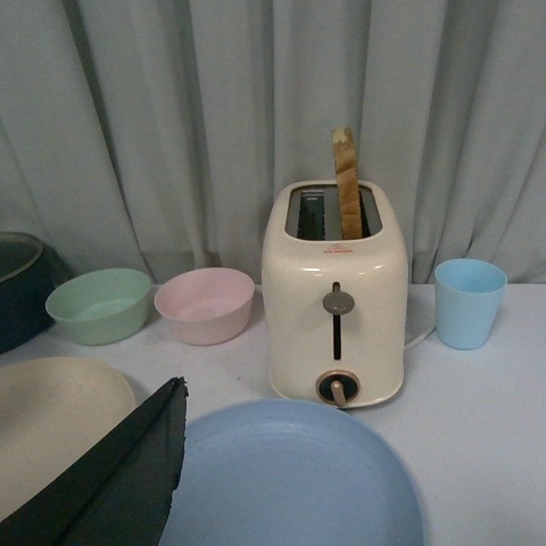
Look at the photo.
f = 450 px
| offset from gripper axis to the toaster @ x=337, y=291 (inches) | 0.3 to the right / 4.4 down |
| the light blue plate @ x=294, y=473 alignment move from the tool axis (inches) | 1.1 to the left / 10.0 down |
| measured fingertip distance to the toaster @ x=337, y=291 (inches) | 9.7 |
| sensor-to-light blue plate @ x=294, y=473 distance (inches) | 14.5 |
